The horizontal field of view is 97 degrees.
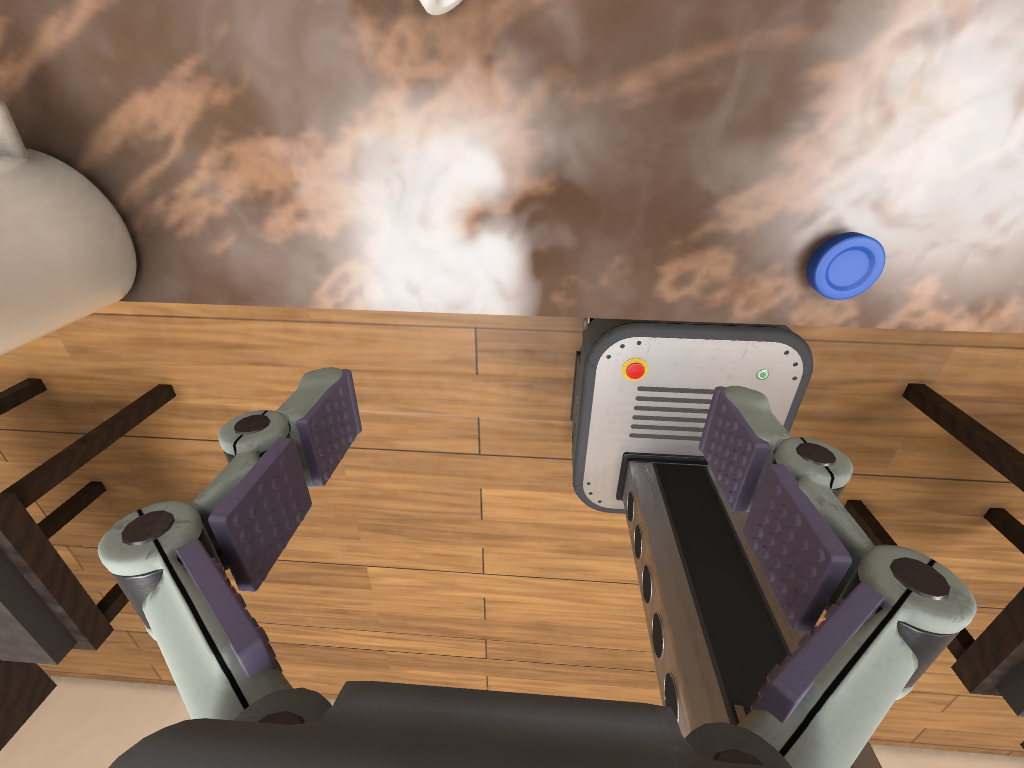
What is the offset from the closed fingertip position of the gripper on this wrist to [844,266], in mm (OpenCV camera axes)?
(161, -66, 87)

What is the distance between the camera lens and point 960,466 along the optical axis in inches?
47.27

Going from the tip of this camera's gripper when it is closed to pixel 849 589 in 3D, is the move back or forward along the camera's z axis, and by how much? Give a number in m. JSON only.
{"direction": "back", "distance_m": 0.058}

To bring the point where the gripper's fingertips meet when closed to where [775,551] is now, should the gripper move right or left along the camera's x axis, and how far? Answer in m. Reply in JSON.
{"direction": "right", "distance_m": 0.051}

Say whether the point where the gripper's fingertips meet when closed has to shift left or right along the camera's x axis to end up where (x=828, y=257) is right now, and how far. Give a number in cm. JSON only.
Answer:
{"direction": "right", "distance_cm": 15.1}

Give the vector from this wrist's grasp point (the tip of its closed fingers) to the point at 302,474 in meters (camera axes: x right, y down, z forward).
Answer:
(-0.057, 0.015, -0.028)

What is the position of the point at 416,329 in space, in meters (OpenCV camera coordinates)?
(-0.233, -0.133, 1.109)

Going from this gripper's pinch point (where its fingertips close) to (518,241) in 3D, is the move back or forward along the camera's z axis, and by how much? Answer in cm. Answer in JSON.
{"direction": "forward", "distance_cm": 10.1}

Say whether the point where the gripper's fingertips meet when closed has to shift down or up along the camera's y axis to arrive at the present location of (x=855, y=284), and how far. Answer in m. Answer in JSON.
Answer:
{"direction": "up", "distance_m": 0.058}

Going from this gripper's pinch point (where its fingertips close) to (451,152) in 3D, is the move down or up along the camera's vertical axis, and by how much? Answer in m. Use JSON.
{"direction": "up", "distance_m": 0.120}

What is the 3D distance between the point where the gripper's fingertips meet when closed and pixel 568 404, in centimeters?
105.9

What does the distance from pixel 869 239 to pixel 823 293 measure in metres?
0.03

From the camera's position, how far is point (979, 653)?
2.887ft

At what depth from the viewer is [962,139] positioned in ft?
0.67

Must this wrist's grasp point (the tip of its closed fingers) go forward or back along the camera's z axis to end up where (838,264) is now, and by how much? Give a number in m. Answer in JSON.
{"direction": "forward", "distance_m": 0.087}

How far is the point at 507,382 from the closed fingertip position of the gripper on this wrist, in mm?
1028

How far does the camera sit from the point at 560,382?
3.794ft

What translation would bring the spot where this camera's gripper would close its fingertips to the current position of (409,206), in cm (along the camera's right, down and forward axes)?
(-5.8, -9.9, 9.6)

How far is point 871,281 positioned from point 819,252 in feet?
0.10

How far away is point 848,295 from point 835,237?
0.03 m
